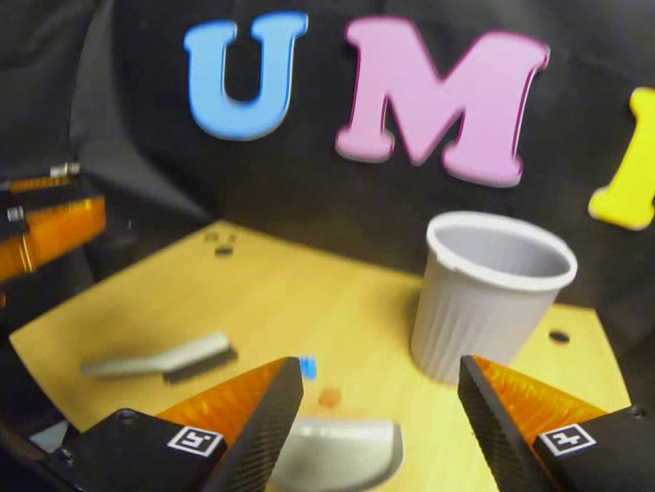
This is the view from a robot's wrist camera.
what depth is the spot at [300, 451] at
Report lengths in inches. 12.4 inches
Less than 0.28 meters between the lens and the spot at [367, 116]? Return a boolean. false
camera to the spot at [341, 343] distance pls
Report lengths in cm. 50.5 centimeters
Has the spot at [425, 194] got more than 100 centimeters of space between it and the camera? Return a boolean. false
